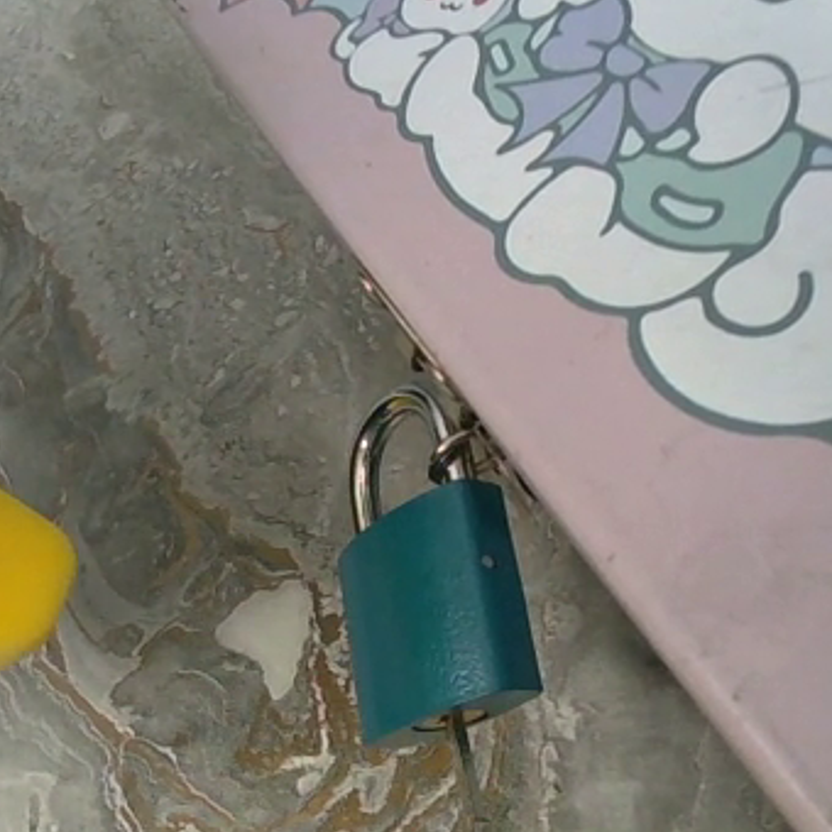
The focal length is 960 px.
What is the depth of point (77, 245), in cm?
24.6
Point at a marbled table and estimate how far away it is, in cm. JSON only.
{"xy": [77, 776], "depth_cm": 17.0}
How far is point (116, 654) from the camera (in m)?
0.179
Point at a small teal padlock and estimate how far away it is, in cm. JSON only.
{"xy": [436, 612], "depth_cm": 10.9}
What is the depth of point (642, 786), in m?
0.130
